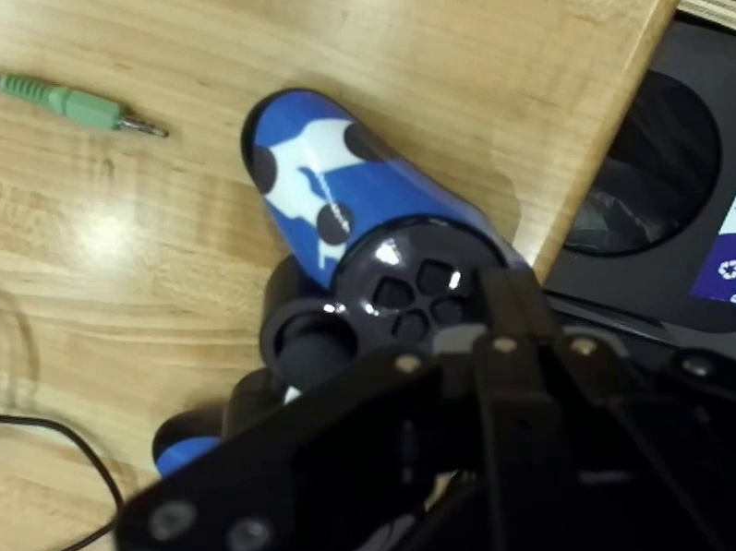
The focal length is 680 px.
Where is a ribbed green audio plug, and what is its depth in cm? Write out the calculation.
Location: (78, 105)
Endpoints: (0, 80), (167, 136)
Size in the image = √((167 - 0)² + (136 - 80)²) = 176 px
Physical size ≈ 5.1 cm
Distance = focal length · physical size / size in the image = 680 · 5.1 / 176 = 19.7 cm
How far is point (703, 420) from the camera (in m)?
0.100
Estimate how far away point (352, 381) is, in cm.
11.3
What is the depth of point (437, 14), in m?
0.189
